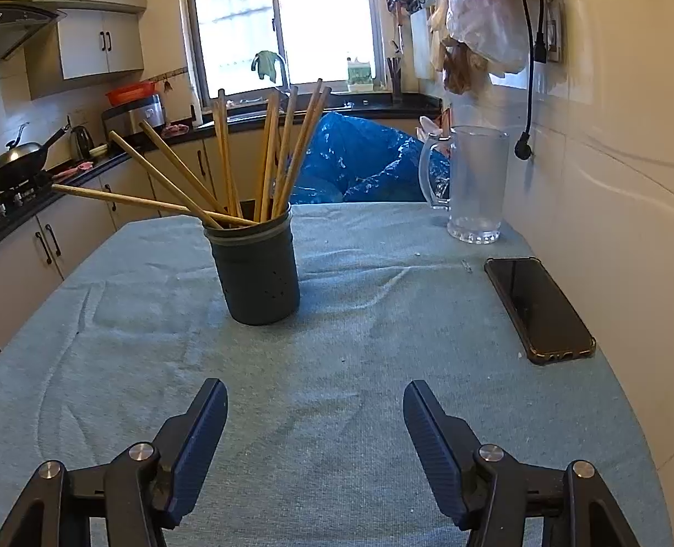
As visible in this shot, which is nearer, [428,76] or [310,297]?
[310,297]

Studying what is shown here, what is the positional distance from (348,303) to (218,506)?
8.83 inches

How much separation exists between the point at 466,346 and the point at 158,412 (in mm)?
266

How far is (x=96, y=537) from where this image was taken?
0.128 metres

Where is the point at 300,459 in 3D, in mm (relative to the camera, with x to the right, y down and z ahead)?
(-22, 122, 198)

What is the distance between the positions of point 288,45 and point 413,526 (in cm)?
215.7

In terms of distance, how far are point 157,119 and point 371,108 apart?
41.60 inches

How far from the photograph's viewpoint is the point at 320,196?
2.562 feet

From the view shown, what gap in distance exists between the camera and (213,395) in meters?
0.098

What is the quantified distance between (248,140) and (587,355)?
146.5 cm

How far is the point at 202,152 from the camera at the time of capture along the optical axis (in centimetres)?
142.3

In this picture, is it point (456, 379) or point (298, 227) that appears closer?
point (456, 379)

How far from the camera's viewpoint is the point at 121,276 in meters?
0.411

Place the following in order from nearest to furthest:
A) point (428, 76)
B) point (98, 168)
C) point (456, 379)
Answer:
point (456, 379), point (98, 168), point (428, 76)

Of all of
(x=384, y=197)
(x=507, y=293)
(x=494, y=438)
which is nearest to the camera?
(x=494, y=438)

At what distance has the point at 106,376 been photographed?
25.7 centimetres

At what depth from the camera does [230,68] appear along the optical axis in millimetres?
1769

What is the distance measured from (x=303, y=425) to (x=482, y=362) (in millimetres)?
156

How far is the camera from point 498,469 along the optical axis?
0.065m

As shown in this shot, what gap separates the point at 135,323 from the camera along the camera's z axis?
322 millimetres

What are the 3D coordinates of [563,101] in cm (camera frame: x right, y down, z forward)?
(38.4, -29.5, 42.2)

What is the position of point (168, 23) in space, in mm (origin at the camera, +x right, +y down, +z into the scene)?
(-991, -1573, 1468)

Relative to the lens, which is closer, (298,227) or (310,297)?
(310,297)
